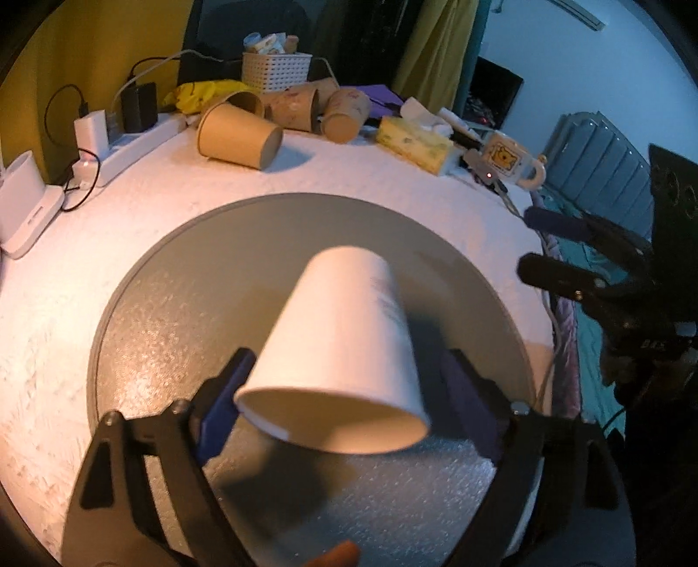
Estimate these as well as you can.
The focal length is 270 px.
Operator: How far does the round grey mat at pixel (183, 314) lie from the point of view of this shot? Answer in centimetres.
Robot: 13.7
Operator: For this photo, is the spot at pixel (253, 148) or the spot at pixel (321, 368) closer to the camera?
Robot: spot at pixel (321, 368)
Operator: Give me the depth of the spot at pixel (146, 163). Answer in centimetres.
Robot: 23.2
